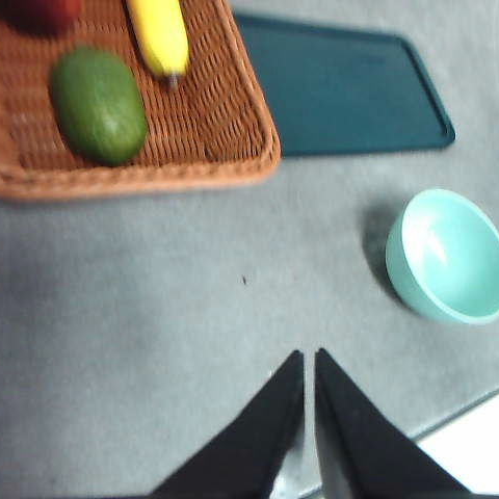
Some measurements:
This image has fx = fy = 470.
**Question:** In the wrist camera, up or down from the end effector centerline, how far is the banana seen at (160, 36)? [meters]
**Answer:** Around 0.096 metres up, I think.

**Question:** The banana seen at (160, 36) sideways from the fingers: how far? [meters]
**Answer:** It's 0.112 metres left.

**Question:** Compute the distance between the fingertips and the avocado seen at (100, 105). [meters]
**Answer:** About 0.241 metres from the avocado seen at (100, 105).

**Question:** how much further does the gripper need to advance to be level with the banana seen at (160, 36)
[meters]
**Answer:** That'd be 0.279 metres.

